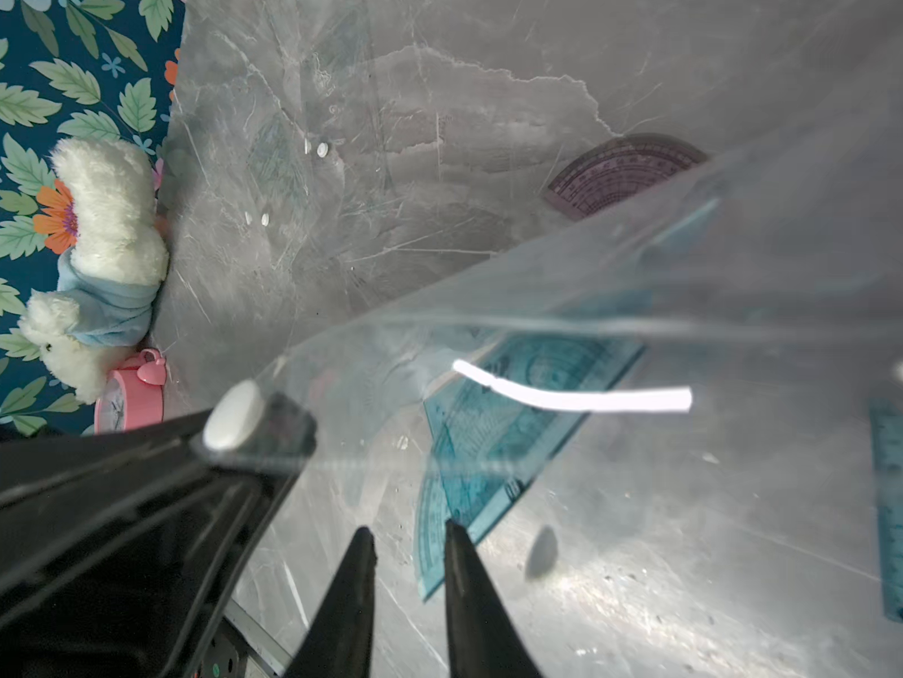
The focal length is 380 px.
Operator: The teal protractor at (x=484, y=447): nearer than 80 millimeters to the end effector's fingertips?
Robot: Nope
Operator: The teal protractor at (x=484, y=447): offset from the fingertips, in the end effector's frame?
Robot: Right by 51 millimeters, down by 75 millimeters and forward by 116 millimeters
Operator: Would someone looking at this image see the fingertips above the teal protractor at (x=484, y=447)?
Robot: Nope
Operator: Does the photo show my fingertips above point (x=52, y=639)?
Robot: Yep
